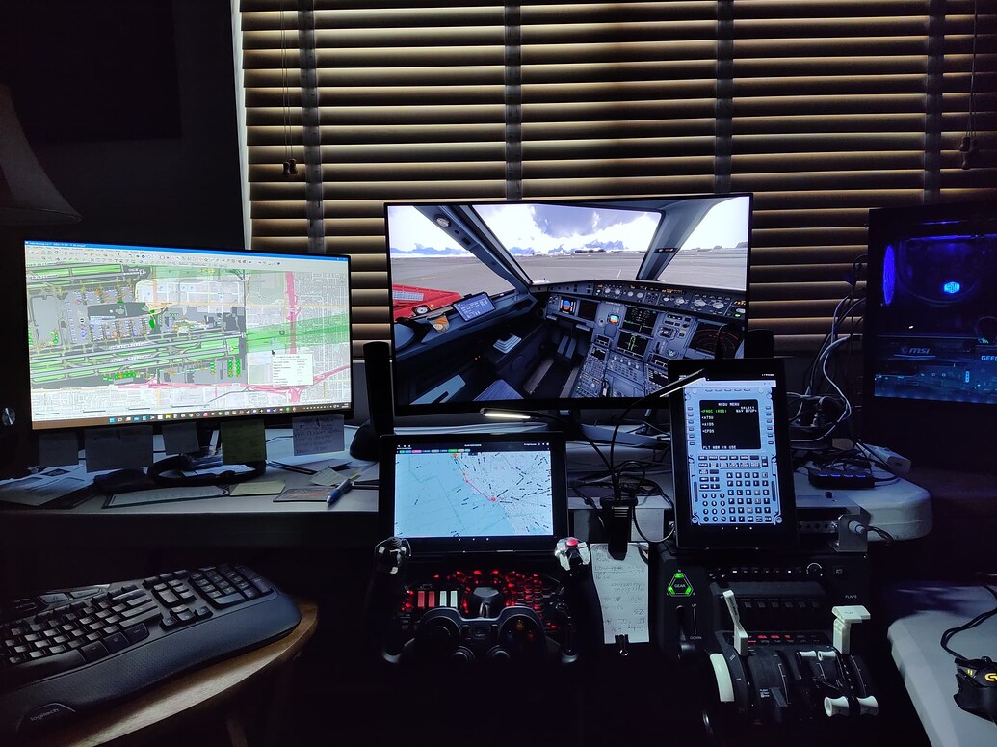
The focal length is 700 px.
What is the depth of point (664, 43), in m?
1.413
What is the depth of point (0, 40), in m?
1.353
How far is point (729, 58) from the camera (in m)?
1.399
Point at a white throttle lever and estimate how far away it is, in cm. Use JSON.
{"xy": [737, 624], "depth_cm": 87.5}
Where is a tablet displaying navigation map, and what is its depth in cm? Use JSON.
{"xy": [474, 490], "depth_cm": 98.0}
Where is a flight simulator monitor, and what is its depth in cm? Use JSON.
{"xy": [563, 298], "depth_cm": 114.6}
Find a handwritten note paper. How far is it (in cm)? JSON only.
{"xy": [621, 594], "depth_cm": 98.3}
